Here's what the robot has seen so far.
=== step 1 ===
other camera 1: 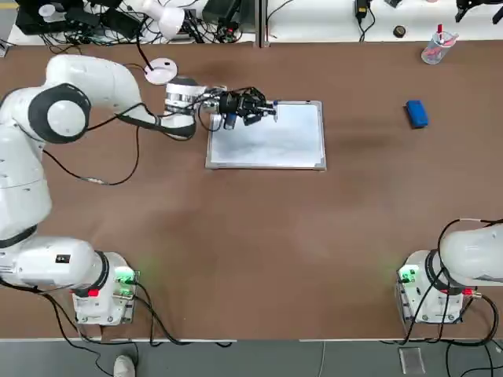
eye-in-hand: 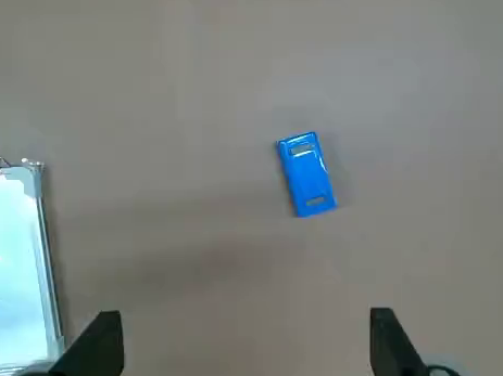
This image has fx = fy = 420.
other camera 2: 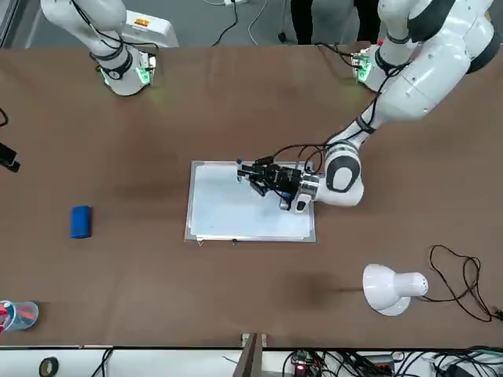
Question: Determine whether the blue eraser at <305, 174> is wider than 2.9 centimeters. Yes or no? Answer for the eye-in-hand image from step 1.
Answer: Yes

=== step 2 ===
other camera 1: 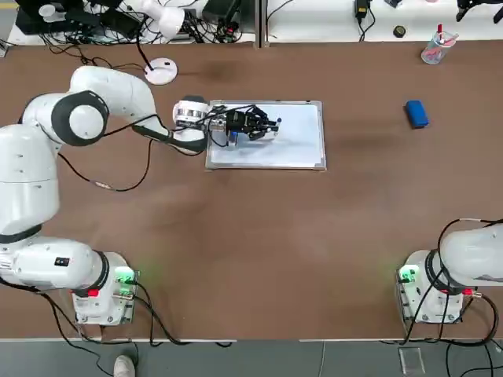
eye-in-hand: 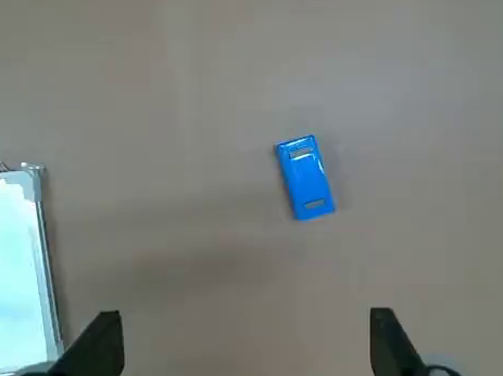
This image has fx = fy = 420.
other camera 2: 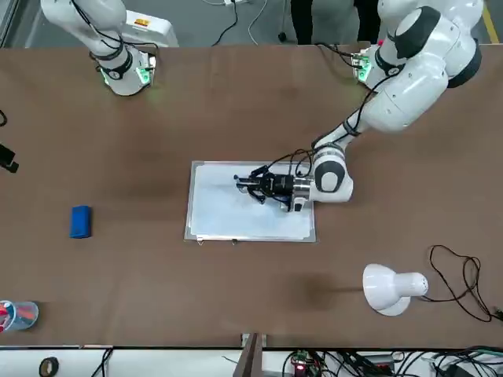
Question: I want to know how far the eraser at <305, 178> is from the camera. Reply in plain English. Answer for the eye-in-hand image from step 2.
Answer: It's about 56 centimeters away.

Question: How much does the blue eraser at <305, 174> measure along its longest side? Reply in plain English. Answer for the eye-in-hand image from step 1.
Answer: 11 centimeters end to end.

